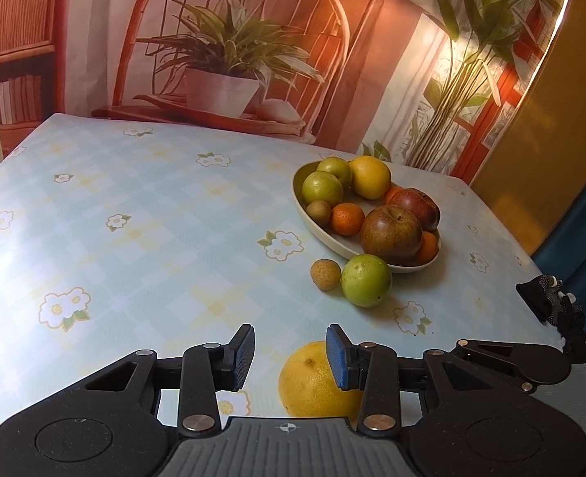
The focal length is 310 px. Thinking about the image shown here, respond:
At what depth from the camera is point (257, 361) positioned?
0.203 metres

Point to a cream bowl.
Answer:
(297, 187)

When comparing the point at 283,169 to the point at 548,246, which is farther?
the point at 548,246

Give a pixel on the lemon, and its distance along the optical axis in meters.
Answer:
(311,378), 0.140 meters

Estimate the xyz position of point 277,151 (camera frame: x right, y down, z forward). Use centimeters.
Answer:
(-2.3, -12.9, 44.7)

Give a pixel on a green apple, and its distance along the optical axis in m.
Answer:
(366, 280), 0.241 m

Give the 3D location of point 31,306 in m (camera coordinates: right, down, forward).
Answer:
(-0.200, 0.048, 0.168)

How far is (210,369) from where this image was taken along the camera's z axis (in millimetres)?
82

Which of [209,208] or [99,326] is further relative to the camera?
[209,208]

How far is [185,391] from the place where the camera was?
0.225ft

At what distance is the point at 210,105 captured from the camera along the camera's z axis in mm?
526

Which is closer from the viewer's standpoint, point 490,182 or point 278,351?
point 278,351

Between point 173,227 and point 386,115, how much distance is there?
1.734 ft

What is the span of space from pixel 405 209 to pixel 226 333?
0.213 m

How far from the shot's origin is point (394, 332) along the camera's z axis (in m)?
0.259

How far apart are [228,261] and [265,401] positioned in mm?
125

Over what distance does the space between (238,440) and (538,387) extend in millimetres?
182

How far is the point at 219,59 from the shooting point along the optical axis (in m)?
0.467

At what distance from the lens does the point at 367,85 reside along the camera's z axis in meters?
0.556

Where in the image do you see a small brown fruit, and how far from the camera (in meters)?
(326, 274), 0.261 meters

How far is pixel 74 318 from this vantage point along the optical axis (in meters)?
0.177
